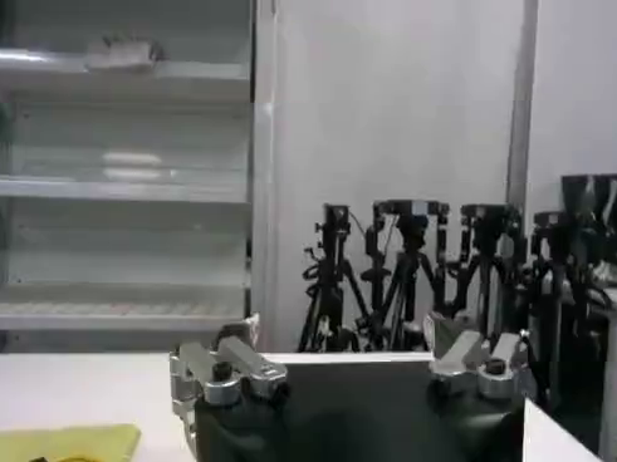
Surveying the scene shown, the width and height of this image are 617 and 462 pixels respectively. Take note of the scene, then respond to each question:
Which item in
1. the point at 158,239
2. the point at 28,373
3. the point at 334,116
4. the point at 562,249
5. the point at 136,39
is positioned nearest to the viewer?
the point at 28,373

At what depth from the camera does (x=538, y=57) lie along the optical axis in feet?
5.87

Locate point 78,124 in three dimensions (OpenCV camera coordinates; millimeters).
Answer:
(-832, -384, 1564)

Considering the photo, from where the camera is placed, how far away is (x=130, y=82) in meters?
1.29

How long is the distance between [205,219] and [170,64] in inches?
21.83

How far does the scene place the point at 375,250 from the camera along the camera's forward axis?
1.32m

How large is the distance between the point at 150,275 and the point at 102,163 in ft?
1.46

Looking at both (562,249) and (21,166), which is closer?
(562,249)

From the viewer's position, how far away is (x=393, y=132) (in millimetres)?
1777

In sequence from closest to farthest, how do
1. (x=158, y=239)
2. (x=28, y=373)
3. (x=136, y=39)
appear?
(x=28, y=373)
(x=136, y=39)
(x=158, y=239)

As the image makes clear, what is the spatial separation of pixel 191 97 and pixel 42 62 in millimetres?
418

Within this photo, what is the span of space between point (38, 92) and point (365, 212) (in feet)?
4.13

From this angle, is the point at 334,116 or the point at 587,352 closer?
the point at 587,352

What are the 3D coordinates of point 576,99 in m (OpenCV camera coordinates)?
(1.208, -0.593, 1.802)

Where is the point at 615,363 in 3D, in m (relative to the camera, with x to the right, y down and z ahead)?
(0.976, 0.421, 1.244)

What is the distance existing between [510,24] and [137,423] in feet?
6.68

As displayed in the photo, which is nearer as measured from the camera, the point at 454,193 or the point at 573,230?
the point at 573,230

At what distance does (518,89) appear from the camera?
179.9cm

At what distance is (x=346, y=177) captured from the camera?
176.9cm

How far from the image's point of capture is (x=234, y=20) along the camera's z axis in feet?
5.23

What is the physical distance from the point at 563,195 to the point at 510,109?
0.46 m

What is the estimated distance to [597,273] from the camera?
1.60m

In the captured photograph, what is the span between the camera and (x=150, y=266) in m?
1.56
